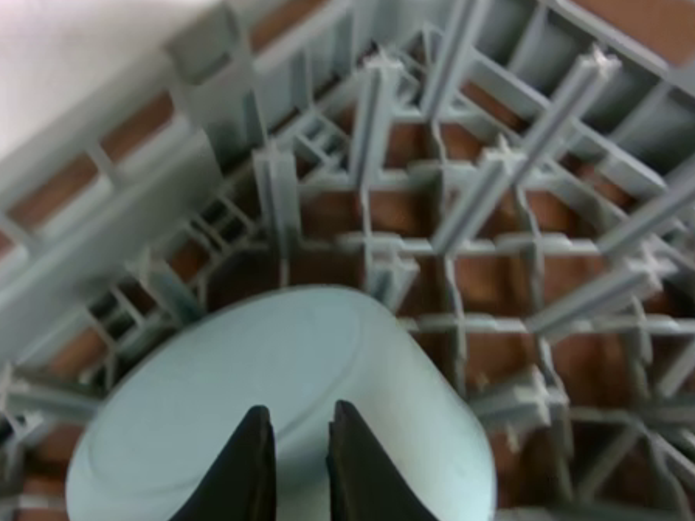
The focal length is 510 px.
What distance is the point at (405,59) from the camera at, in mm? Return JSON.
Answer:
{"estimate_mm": 267}
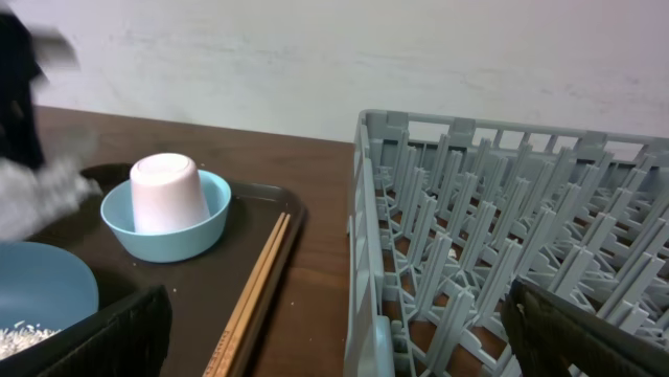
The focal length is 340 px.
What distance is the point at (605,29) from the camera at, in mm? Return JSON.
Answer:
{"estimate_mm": 487}
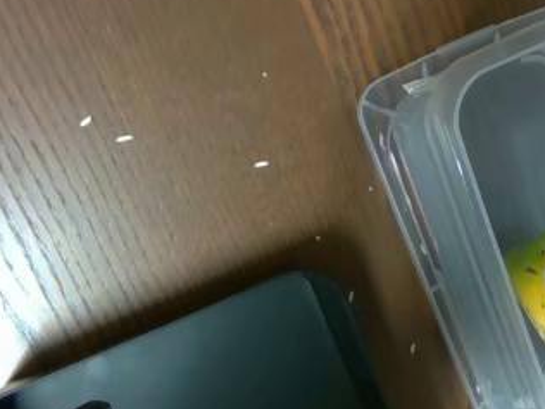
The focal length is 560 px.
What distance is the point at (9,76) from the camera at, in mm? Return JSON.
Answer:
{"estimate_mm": 279}
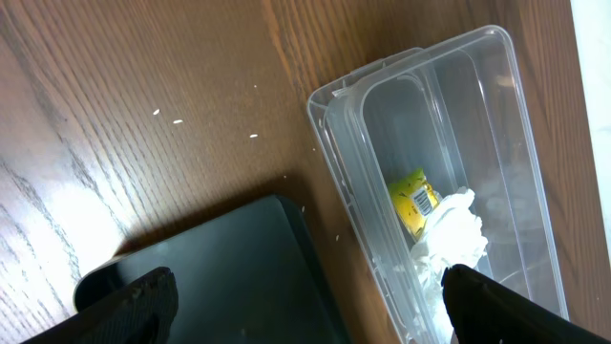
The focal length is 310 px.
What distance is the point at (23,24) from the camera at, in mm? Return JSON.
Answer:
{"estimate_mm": 232}
